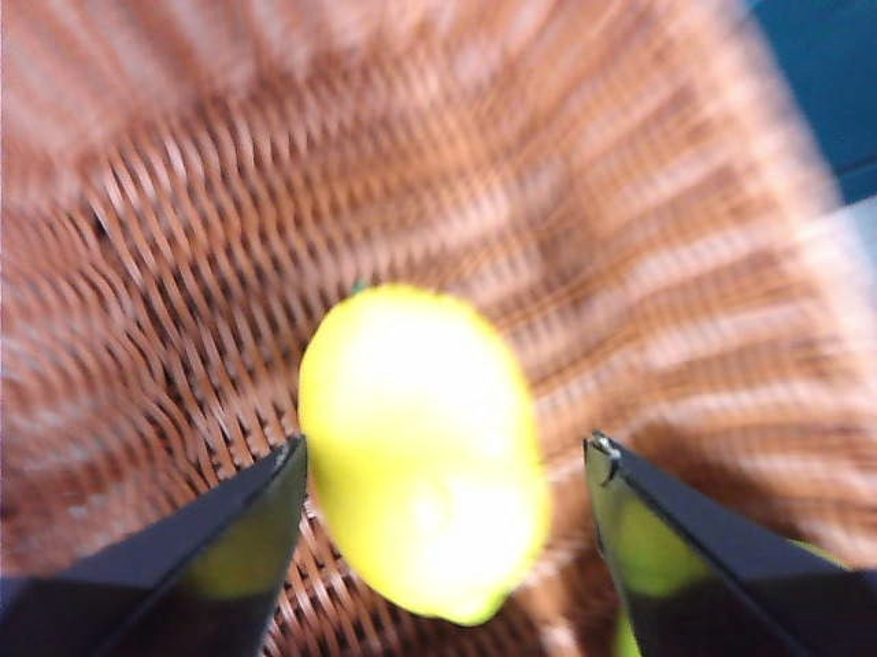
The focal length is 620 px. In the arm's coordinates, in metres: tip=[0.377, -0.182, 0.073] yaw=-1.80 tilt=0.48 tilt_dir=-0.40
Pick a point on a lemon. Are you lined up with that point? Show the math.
Lemon: pixel (422, 444)
Spot straight below the gripper: (448, 454)
Offset right in the image ≈ -0.006 m
Offset up in the image ≈ 0.002 m
Image right, in the arm's axes = (cos(yaw), sin(yaw)) = (cos(-1.80), sin(-1.80)) = (-0.227, -0.974)
Image up, in the arm's axes = (-sin(yaw), cos(yaw)) = (0.974, -0.227)
Move = offset right × image right + offset up × image up = -0.006 × (-0.227, -0.974) + 0.002 × (0.974, -0.227) = (0.003, 0.005) m
Goal = tip + move = (0.377, -0.182) + (0.003, 0.005) = (0.380, -0.177) m
Distance to move = √(0.003² + 0.005²) = 0.006 m
Lined up (within 0.02 m)? 0.006 < 0.02, so yes
